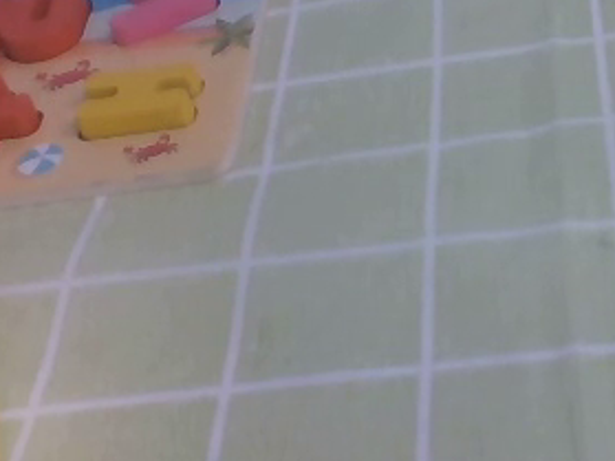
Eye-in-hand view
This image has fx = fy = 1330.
Tell me the distance between the camera and the point at [159, 179]. In cm, please. A rough figure will do.
Answer: 39 cm
How far apart, point to point, are the point at [184, 162] and the point at [159, 179]? In cm, please. A rough figure will do.
Answer: 1 cm
Which is nearer to the camera, would you say: the point at [175, 393] or the point at [184, 162]?
Answer: the point at [175, 393]
i need the depth for the point at [203, 250]
In cm, please. A rough figure will do.
Answer: 37 cm
I'm wondering how far the point at [203, 250] is from the point at [51, 301]. In cm, please. A rough figure will do.
Answer: 4 cm
